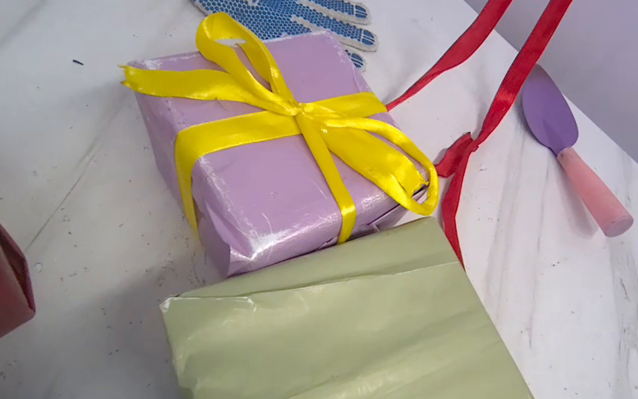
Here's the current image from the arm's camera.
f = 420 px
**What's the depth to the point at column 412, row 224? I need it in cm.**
Around 26.0 cm.

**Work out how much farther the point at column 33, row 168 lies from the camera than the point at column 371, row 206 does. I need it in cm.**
Around 4.8 cm.

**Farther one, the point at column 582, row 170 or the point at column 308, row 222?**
The point at column 582, row 170.

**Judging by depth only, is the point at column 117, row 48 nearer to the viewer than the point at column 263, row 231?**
No.

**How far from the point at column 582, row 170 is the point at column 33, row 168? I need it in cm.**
Around 46.1 cm.

